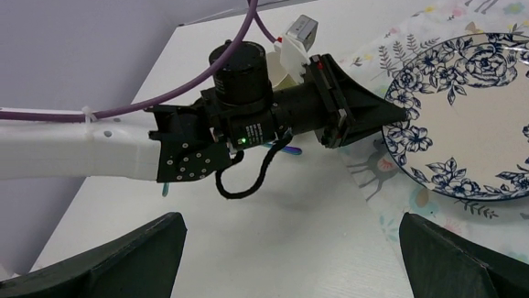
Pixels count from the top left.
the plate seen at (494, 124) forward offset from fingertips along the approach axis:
22.0 centimeters
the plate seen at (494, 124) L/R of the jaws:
right
